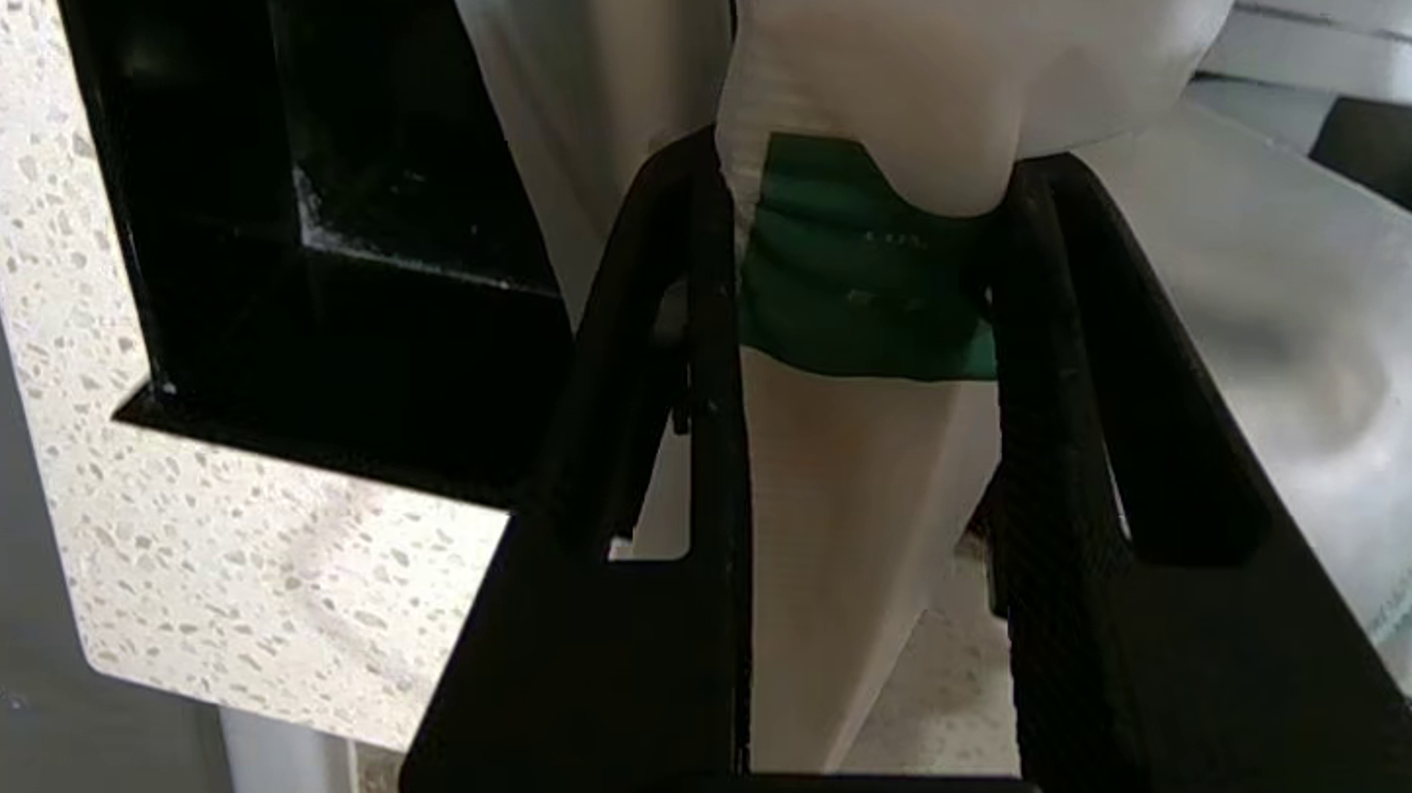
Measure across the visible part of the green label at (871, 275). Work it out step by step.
Real size: about 2.2 cm
Opposite edges: (863, 376), (880, 172)
Size in pixels = sqrt((880 - 863)^2 + (376 - 172)^2) = 205 px
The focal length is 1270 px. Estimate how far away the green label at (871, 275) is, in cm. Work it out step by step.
Distance from the camera = focal length * real size / size in pixels = 1270 * 2.2 / 205 = 13.6 cm
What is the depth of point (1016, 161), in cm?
12.9
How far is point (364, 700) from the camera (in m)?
0.29
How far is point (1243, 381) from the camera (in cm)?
14.9
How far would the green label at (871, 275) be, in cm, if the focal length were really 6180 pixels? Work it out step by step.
Distance from the camera = focal length * real size / size in pixels = 6180 * 2.2 / 205 = 66.3 cm
